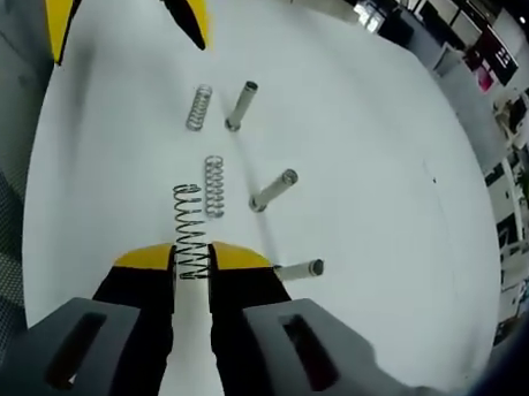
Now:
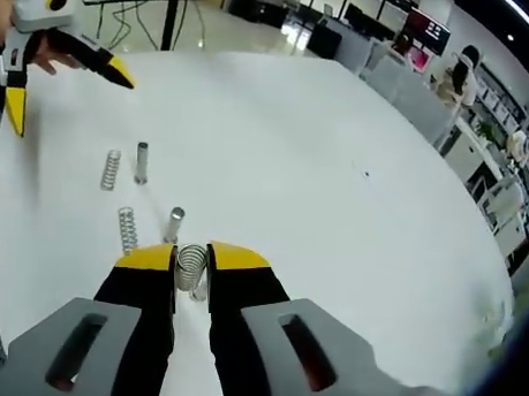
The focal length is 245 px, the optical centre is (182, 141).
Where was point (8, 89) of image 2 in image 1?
moved
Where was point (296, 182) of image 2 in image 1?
[381, 168]
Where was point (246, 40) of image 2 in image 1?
[319, 9]
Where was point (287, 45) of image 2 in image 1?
[359, 24]
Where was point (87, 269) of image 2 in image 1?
[154, 227]
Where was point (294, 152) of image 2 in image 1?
[381, 135]
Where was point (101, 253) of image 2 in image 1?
[176, 209]
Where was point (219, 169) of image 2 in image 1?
[314, 133]
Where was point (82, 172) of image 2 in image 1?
[162, 104]
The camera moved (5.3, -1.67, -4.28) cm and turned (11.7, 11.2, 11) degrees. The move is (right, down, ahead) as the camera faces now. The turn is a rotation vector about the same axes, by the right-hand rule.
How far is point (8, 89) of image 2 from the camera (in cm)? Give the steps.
Match in image 1: it moved, so can't triangulate
Depth ≈ 19.4 cm
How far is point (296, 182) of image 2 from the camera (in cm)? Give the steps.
Match in image 1: (381, 168)
Lens distortion: too large to triangulate
Depth ≈ 32.9 cm
